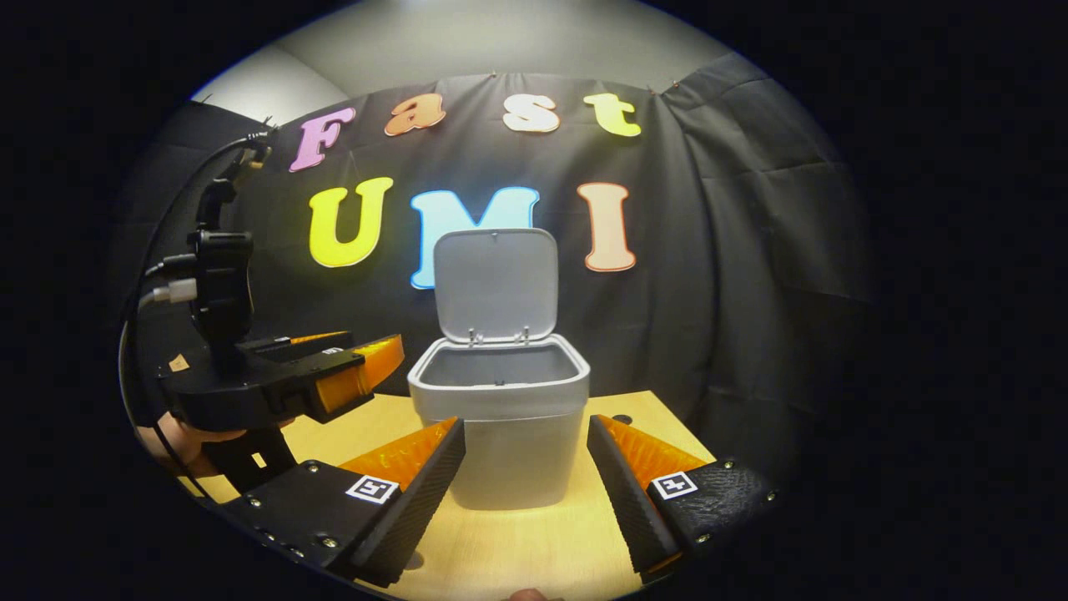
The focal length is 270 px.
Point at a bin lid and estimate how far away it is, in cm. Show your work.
Position in the image: (495, 264)
Edge pixels: (435, 287), (558, 284)
Apparent size = √((558 - 435)² + (287 - 284)²) = 123 px
Actual size ≈ 19.9 cm
Depth = focal length × actual size / apparent size = 270 × 19.9 / 123 = 43.7 cm
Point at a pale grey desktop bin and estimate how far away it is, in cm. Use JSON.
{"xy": [502, 374], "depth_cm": 43.7}
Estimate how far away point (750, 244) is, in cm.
58.6
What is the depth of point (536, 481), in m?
0.280
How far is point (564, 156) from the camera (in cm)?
69.3
